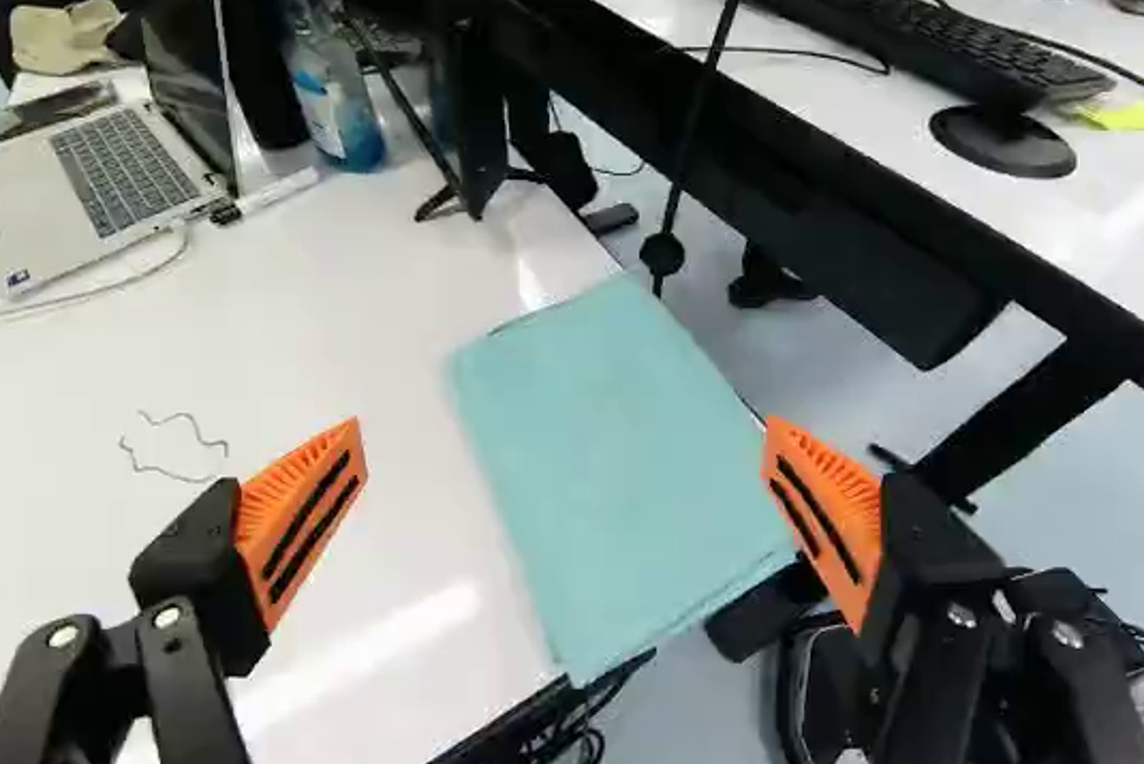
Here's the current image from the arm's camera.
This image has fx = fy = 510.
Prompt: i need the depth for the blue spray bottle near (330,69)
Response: 21 inches

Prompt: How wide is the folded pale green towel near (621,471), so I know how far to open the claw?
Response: 8 inches

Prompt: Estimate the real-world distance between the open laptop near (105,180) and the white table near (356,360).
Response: 16 inches

